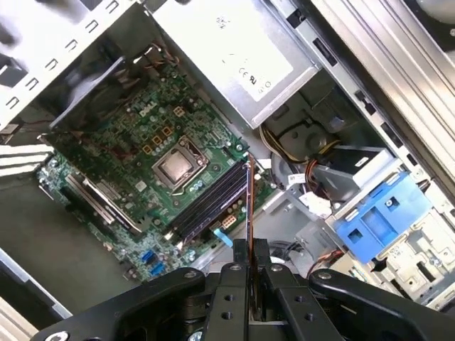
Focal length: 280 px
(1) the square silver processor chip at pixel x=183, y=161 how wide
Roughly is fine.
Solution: About 7 centimeters.
